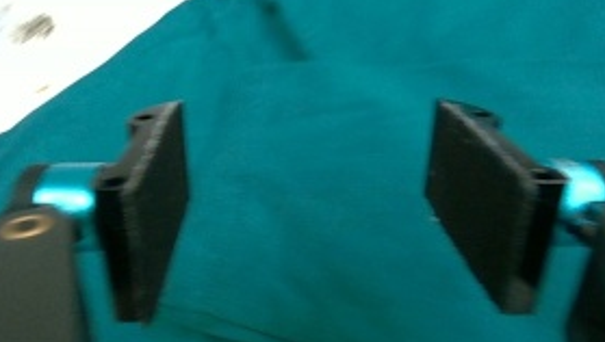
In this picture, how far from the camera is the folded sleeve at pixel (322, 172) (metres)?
Roughly 0.159 m.
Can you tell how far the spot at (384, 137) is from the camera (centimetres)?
16.2 cm, roughly.
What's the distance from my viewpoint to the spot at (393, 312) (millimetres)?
I'd estimate 130 mm.
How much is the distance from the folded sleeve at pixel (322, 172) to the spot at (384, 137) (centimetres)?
Close to 2.4 cm.
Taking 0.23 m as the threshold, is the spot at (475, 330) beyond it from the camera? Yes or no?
no
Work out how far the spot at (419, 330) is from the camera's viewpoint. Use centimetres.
About 12.7 cm.
